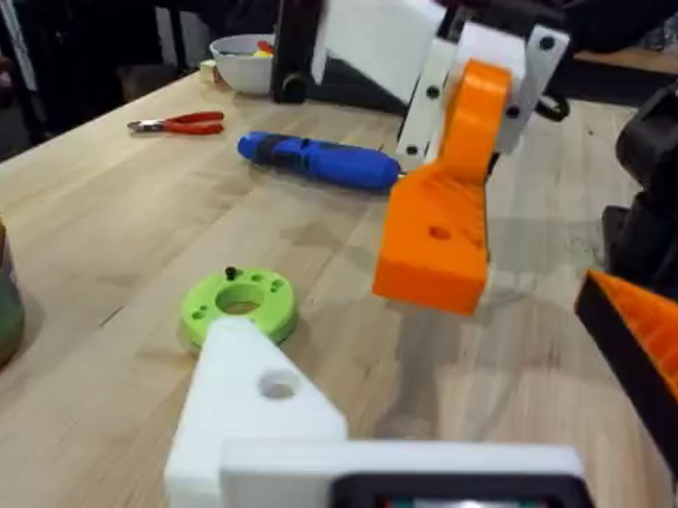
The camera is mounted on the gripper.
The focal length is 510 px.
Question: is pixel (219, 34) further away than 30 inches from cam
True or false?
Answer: True

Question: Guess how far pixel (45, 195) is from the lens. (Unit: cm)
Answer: 57.5 centimetres

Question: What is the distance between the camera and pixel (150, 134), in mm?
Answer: 720 millimetres

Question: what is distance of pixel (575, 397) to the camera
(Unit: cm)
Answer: 35.7 centimetres

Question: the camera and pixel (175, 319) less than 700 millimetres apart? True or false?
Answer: True

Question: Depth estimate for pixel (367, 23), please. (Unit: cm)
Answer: 32.7 centimetres

